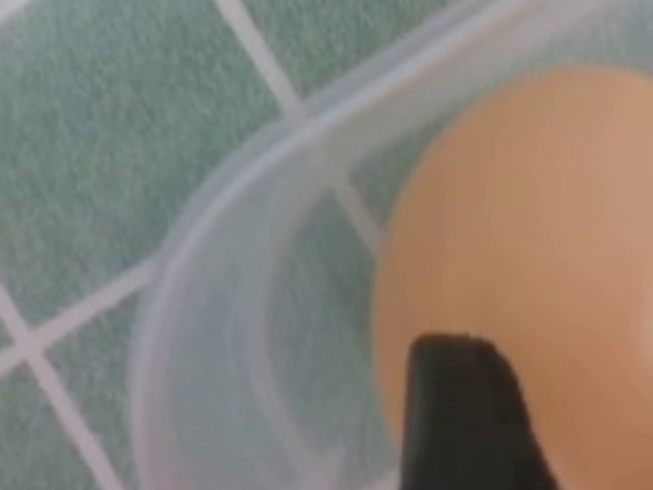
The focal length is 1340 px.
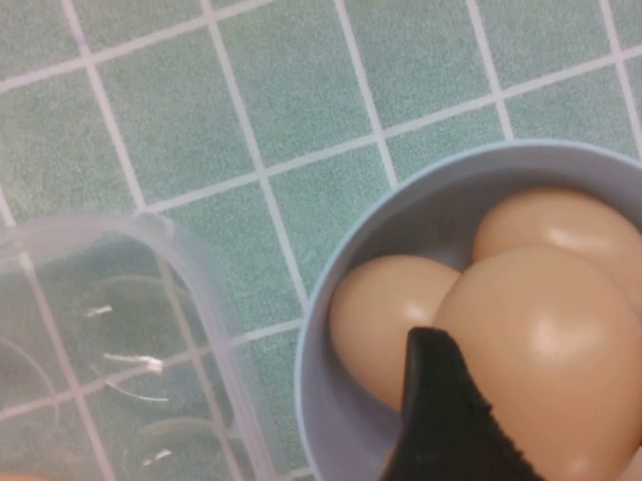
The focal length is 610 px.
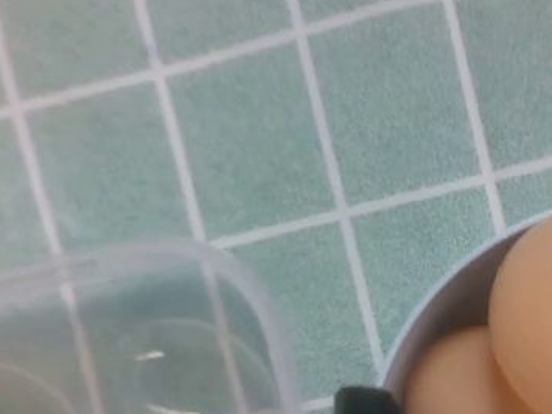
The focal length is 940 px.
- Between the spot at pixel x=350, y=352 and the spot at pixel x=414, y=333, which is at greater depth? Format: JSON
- {"estimate": "spot at pixel x=350, y=352"}
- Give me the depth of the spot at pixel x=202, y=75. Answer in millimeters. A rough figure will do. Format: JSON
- {"estimate_mm": 247}
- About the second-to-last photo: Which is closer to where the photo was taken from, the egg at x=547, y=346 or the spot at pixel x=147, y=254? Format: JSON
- {"estimate": "egg at x=547, y=346"}
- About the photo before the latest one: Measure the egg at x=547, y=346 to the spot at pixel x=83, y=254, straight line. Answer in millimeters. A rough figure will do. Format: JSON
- {"estimate_mm": 135}
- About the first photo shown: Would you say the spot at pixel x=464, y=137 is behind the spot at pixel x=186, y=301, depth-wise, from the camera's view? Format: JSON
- {"estimate": false}
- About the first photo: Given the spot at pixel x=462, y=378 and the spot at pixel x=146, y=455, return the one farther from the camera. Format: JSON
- {"estimate": "spot at pixel x=146, y=455"}
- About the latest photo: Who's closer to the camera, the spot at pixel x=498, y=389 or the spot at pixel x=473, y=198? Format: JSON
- {"estimate": "spot at pixel x=498, y=389"}
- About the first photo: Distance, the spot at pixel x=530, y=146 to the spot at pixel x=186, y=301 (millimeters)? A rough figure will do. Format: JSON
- {"estimate_mm": 57}
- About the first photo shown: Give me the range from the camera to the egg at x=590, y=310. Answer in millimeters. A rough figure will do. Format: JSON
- {"estimate_mm": 128}
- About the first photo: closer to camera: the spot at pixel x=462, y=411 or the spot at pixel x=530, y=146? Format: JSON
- {"estimate": "spot at pixel x=462, y=411"}
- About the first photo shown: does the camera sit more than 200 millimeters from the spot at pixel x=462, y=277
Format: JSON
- {"estimate": false}
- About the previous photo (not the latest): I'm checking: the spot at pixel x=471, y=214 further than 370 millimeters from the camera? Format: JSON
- {"estimate": false}
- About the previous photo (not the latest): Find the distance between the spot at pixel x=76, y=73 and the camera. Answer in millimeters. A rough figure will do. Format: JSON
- {"estimate_mm": 181}
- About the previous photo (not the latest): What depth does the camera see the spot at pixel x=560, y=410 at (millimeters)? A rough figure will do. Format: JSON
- {"estimate_mm": 110}
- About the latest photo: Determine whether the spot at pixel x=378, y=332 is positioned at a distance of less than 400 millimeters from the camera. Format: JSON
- {"estimate": true}
